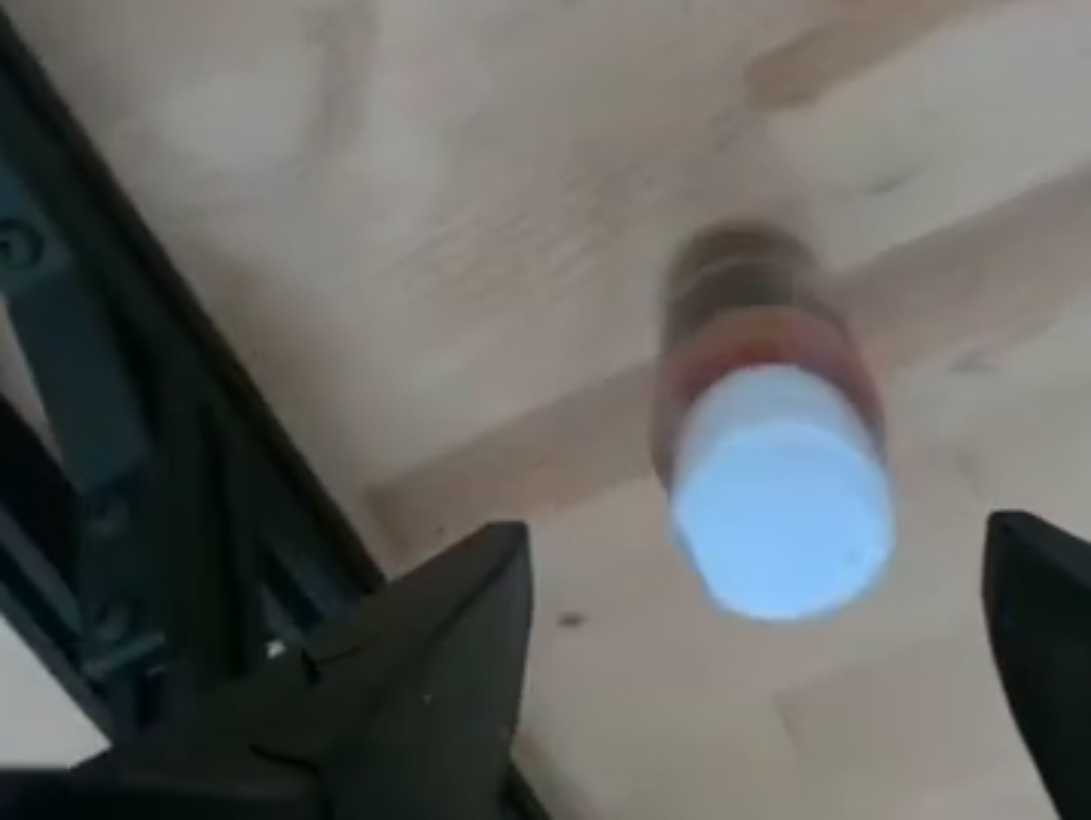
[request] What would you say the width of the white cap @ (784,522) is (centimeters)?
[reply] 2.6
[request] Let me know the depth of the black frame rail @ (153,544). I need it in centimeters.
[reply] 17.2
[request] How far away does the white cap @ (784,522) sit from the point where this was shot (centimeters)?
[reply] 12.0
